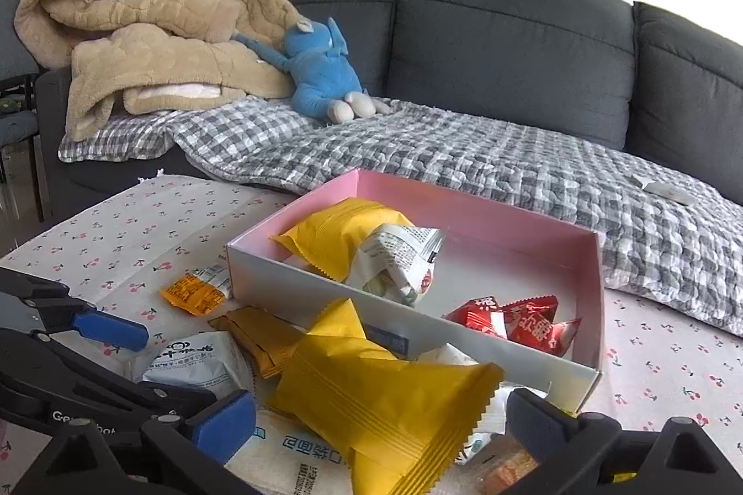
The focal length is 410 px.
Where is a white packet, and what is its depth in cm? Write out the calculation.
Location: (391, 265)
Edge pixels: (359, 246), (433, 270)
Apparent size = sqrt((433 - 359)^2 + (270 - 246)^2) = 78 px
True size ≈ 5.2 cm
Depth = focal length * true size / apparent size = 410 * 5.2 / 78 = 27.3 cm
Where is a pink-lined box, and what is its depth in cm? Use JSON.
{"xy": [505, 253], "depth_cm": 37.9}
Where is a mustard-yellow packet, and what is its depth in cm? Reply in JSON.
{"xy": [330, 235], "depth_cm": 29.9}
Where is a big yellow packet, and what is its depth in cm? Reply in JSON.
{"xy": [398, 419], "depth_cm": 13.4}
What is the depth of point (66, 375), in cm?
12.6
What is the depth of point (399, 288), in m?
0.247
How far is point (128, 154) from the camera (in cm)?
58.2
